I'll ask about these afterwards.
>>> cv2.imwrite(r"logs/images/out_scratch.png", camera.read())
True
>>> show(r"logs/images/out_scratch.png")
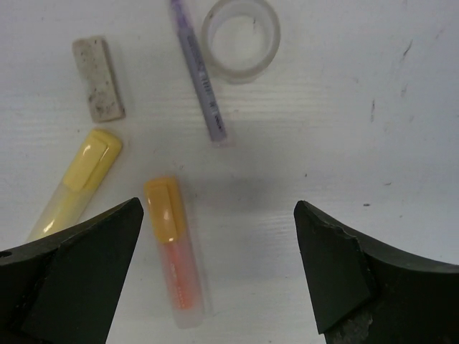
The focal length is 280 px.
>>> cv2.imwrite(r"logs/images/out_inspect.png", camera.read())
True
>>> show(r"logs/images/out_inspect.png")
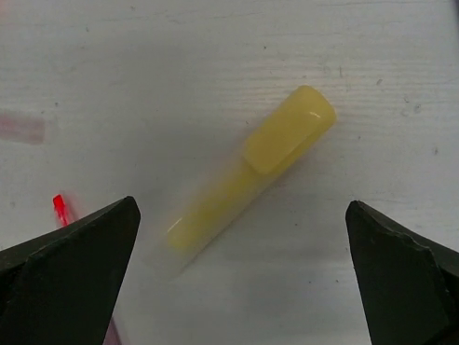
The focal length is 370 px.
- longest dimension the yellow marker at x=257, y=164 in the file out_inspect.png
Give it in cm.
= 10.7
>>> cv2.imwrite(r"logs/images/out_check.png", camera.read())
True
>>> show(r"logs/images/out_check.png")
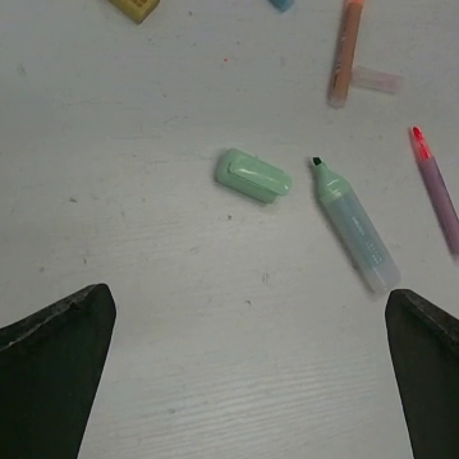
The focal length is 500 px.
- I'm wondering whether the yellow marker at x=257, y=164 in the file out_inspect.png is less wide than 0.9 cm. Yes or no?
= No
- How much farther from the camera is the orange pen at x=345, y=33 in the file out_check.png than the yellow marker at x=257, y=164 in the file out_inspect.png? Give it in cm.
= 19.3
